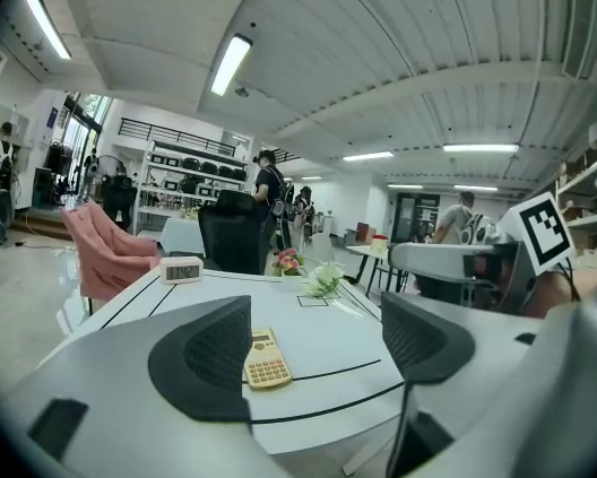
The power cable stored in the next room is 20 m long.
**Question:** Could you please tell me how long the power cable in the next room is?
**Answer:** The power cable in the next room is 20 m long.

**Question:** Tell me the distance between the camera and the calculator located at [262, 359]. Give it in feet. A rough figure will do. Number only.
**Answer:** 1

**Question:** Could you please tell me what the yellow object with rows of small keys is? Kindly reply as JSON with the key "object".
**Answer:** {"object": "calculator"}

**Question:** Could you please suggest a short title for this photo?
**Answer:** Gripper over a workshop table

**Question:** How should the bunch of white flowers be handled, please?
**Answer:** Gently, without crushing the petals

